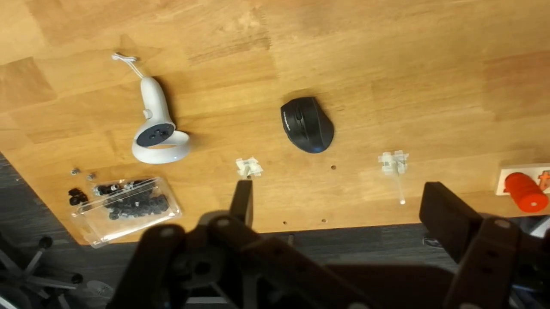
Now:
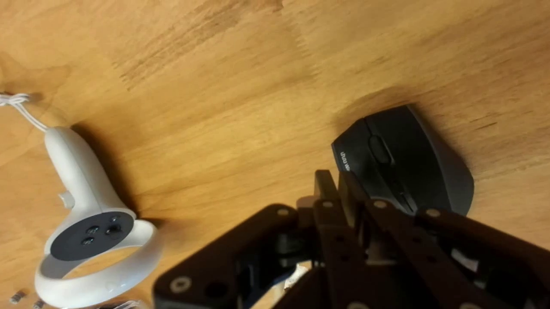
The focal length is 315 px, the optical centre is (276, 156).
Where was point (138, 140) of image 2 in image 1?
[187, 90]
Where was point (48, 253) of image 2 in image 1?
[136, 139]
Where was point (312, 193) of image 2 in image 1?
[267, 128]
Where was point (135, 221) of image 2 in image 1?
[175, 131]
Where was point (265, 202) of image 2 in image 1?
[244, 130]
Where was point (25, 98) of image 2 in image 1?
[134, 60]
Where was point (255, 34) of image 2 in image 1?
[256, 56]
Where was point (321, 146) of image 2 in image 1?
[275, 107]
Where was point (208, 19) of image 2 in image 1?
[236, 45]
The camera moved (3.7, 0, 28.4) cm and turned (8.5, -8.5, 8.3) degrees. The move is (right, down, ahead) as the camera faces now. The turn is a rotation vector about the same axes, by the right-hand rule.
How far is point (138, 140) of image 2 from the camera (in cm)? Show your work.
Match in image 1: (187, 90)
Lens distortion: small
Corrected for the turn = (187, 90) rotated by (-8.5, 8.5, -8.3) degrees = (232, 148)
Parallax in x = 232 - 138 = 94 px
Pixels from centre = 232 - 276 = -44 px
Depth = (focal length * move right - pixels from centre * move ahead) / parallax = (315 * 3.7 - (-44) * 28.4) / 94 = (1165.5 - (-1249.6)) / 94 = 2415.1 / 94 = 25.7 cm
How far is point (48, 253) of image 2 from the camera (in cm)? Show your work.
Match in image 1: (136, 139)
Lens distortion: small
Corrected for the turn = (136, 139) rotated by (-8.5, 8.5, -8.3) degrees = (190, 202)
Parallax in x = 190 - 48 = 142 px
Pixels from centre = 190 - 276 = -86 px
Depth = (focal length * move right - pixels from centre * move ahead) / parallax = (315 * 3.7 - (-86) * 28.4) / 142 = (1165.5 - (-2442.4)) / 142 = 3607.9 / 142 = 25.4 cm
